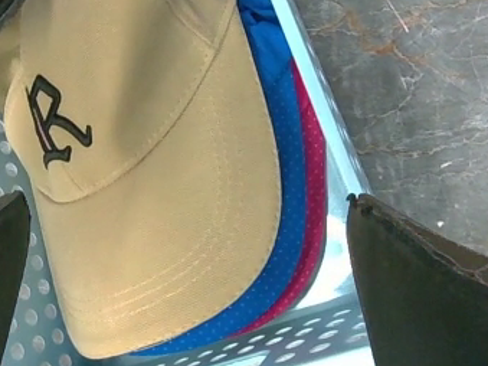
[request] The tan brim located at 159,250 sits toward which compass direction, east or west, if this photo was taken with the camera level and looking north?
[reply] West
[request] If a crop mistakenly cut the tan brim out of the photo, which half was kept, left or right?
[reply] Right
[request] To drag the tan cap located at 121,75 toward the centre of the photo, which way should it be pulled, right or left?
[reply] Right
